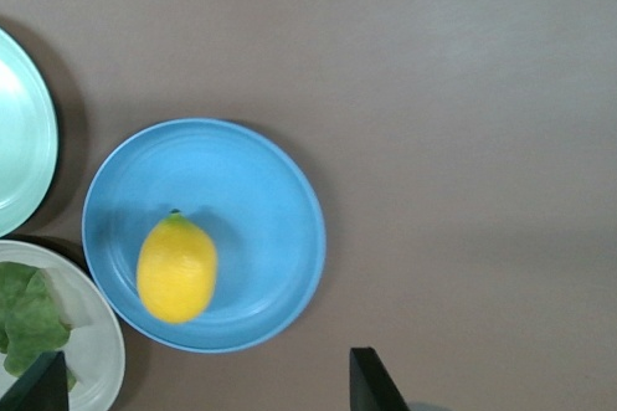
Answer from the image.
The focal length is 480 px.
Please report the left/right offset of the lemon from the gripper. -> Left 3.5 centimeters
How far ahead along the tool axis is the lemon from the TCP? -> Approx. 18.6 centimeters
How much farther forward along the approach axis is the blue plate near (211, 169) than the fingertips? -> Approx. 23.6 centimeters
